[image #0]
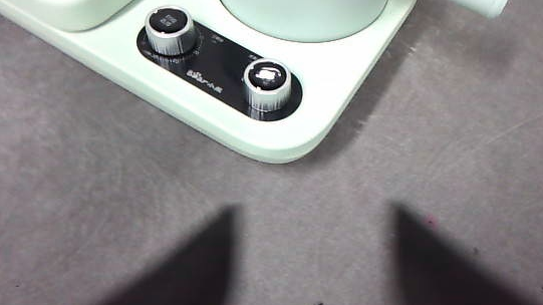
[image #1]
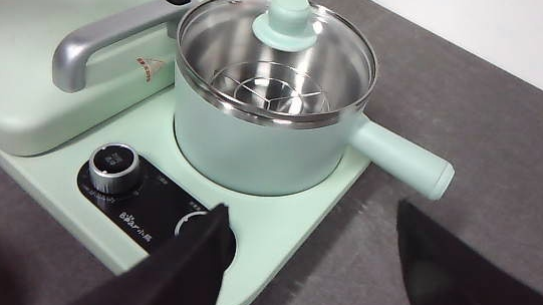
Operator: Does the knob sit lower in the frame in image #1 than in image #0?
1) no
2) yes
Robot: 2
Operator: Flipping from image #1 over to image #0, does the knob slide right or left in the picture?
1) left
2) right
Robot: 2
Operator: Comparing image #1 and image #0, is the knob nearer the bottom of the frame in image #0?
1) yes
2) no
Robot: 2
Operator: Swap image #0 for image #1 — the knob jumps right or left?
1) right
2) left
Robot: 2
